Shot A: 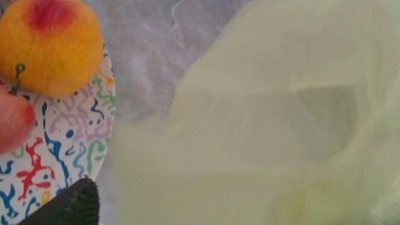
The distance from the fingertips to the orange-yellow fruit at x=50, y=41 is 16 centimeters.
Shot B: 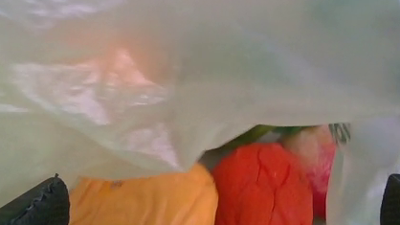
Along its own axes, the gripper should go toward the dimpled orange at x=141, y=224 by 3 centimeters left and 5 centimeters down.
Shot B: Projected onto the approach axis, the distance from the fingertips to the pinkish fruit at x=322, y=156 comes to 10 centimeters.
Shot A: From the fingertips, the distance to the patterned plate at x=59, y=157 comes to 18 centimeters.
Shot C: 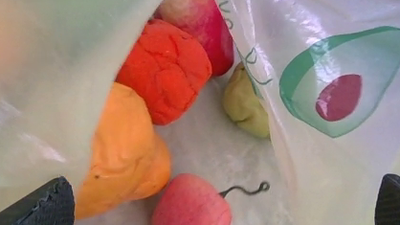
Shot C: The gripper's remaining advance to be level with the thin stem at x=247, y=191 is 12 centimeters.
